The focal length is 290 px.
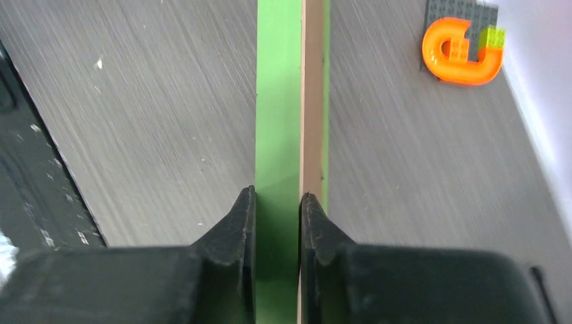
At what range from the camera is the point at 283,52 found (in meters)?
0.13

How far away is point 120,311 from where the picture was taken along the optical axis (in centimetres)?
3.0

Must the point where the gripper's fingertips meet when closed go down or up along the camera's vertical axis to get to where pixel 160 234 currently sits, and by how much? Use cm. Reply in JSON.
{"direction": "down", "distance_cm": 8.8}

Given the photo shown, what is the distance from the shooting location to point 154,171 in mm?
422

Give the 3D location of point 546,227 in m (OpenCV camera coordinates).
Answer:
(0.470, 0.117, 0.524)

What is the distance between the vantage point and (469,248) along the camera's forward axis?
50.1 cm

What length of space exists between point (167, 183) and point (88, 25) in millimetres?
248

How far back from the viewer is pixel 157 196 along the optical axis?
0.42m

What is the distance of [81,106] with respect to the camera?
40.6 centimetres

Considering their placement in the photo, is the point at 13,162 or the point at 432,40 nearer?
the point at 13,162

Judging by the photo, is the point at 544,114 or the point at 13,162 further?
the point at 544,114

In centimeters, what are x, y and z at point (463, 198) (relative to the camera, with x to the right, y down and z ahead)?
(30.2, 6.0, 49.7)

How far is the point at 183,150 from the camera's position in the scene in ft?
1.40

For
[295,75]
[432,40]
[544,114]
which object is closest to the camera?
[295,75]

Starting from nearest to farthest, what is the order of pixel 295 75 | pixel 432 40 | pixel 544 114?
pixel 295 75
pixel 432 40
pixel 544 114

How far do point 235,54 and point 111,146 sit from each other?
0.734ft

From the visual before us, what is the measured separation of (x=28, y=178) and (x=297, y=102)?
0.45 m

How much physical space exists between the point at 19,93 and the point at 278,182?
46.1 cm

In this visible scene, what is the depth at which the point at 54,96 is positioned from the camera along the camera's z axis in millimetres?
401

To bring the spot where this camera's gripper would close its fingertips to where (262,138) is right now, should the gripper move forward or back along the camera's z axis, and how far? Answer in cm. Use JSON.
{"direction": "back", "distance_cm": 2.1}

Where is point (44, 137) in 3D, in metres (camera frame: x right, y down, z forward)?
(-0.336, -0.036, 0.399)

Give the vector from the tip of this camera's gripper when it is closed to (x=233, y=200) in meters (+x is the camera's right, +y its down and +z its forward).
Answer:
(-0.079, 0.039, 0.290)

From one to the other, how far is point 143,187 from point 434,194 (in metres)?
0.46

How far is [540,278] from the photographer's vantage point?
524mm

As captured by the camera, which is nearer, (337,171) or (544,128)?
(337,171)

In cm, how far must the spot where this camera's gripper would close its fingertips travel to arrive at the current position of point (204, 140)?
31.1

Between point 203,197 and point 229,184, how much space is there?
0.04 metres
